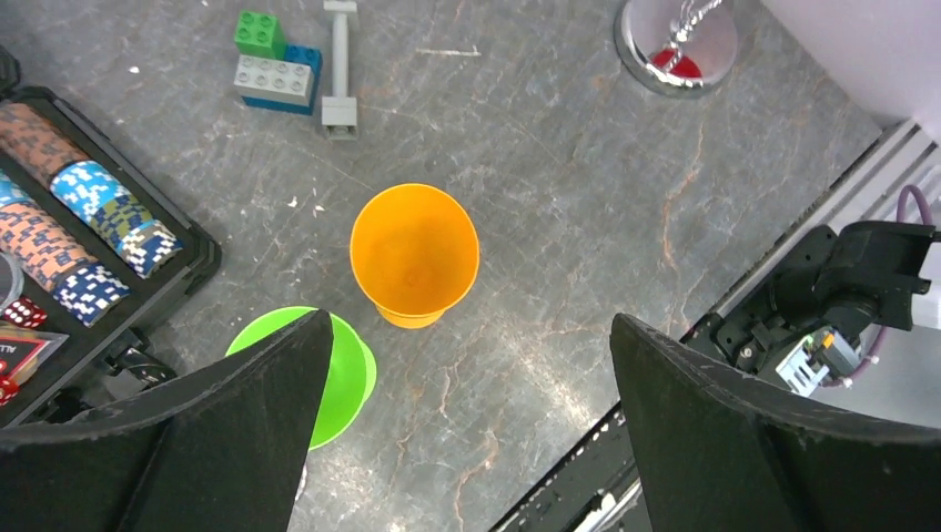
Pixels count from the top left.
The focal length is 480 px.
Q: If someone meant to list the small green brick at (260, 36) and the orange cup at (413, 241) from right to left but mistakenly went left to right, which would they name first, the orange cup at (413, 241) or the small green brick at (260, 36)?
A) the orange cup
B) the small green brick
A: B) the small green brick
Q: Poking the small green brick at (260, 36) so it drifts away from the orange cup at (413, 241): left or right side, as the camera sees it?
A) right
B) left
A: A) right
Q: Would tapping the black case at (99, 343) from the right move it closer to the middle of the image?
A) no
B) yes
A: A) no
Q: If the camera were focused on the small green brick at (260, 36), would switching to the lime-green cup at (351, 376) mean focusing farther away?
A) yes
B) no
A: B) no
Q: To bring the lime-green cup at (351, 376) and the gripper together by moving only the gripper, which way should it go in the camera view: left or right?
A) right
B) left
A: B) left
